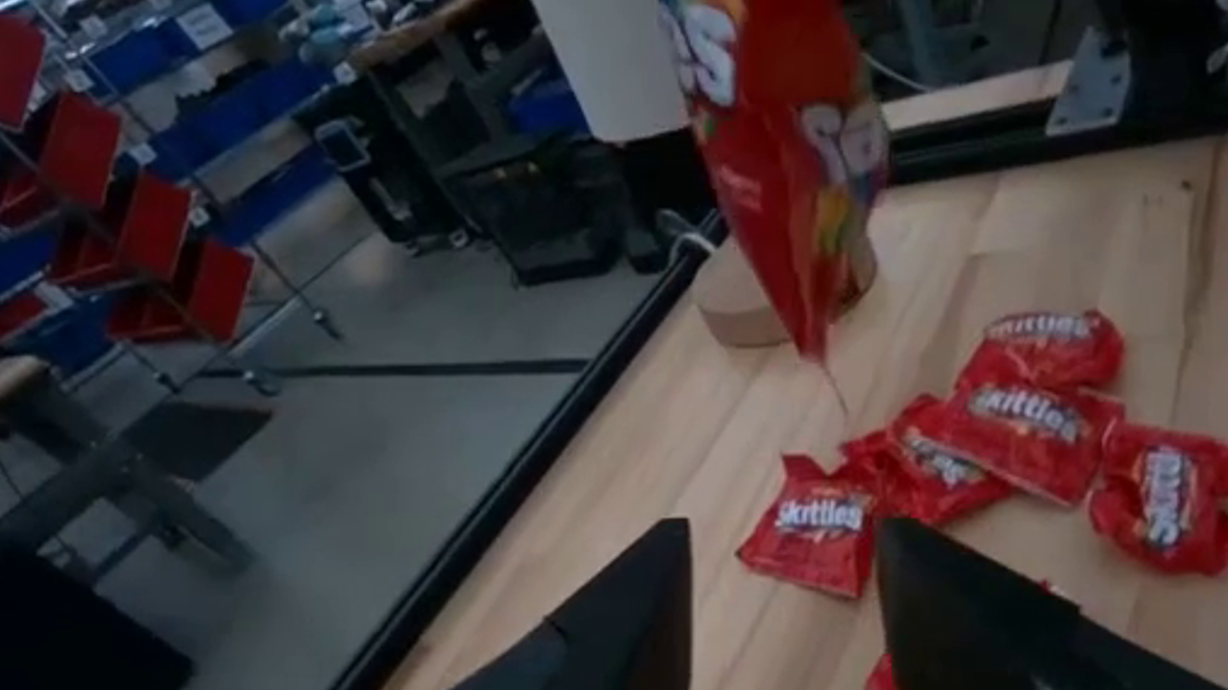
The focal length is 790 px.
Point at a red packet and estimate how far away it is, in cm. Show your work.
Position in the image: (807, 543)
Endpoints: (797, 583), (829, 476)
Size in pixels = √((829 - 797)² + (583 - 476)²) = 112 px
Physical size ≈ 5.7 cm
Distance from the camera = focal length · physical size / size in pixels = 790 · 5.7 / 112 = 40.2 cm
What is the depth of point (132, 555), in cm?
290.4
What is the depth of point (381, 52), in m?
3.304
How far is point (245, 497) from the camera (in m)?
2.891
